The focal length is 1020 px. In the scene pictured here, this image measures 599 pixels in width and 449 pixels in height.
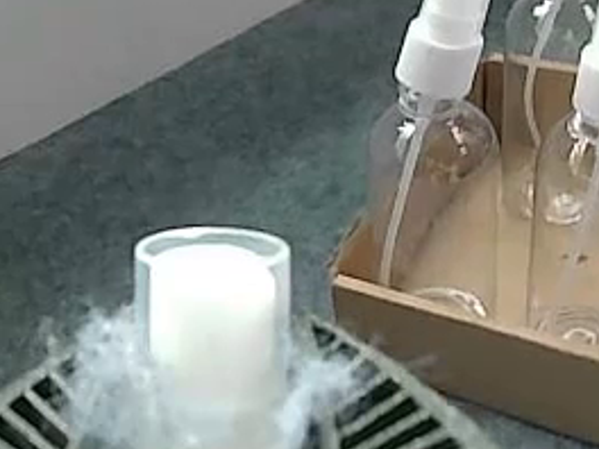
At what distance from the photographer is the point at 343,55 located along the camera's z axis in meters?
0.551

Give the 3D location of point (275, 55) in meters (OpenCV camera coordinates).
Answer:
(-0.013, -0.093, 0.560)

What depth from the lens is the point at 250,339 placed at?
0.112 m

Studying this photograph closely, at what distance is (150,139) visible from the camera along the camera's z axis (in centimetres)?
51.6

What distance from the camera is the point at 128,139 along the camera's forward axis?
0.519 m

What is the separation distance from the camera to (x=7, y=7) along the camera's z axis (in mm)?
477

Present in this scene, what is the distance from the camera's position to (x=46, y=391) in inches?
4.69

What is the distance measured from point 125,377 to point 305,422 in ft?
0.070

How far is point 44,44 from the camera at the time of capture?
500mm

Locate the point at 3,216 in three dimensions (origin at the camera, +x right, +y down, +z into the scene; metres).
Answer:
(-0.142, -0.004, 0.482)

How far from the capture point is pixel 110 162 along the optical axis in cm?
50.5

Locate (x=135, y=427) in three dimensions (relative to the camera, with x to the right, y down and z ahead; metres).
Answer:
(-0.019, 0.023, 0.117)

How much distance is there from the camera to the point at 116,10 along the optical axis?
1.704 feet
